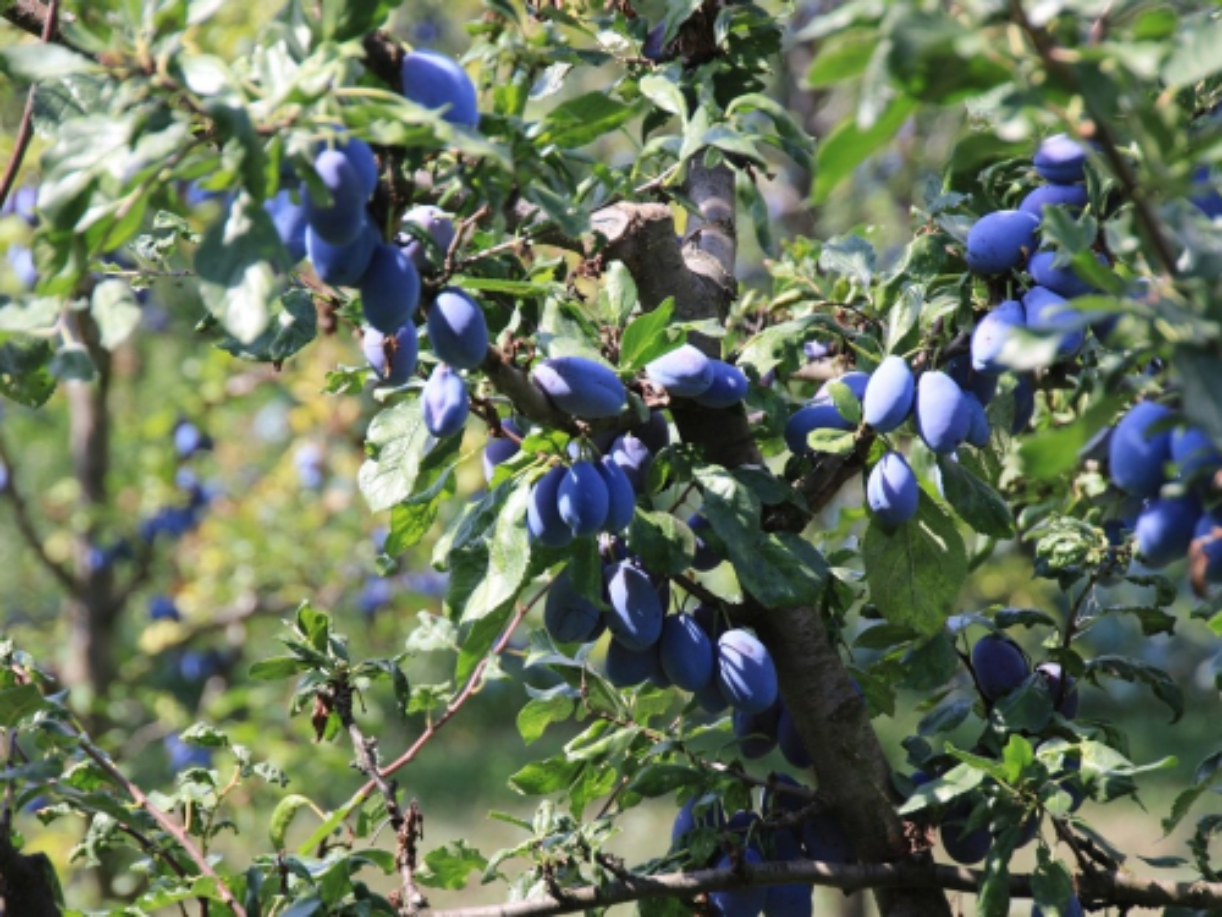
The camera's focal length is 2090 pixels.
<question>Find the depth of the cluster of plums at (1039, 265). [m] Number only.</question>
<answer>1.105</answer>
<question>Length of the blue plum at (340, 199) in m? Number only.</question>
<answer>0.040</answer>
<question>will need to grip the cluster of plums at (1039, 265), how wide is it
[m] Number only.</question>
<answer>0.074</answer>
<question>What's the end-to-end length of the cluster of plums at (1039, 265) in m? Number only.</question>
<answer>0.131</answer>
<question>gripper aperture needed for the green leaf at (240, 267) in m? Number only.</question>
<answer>0.038</answer>
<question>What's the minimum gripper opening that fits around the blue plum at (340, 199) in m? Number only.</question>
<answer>0.025</answer>
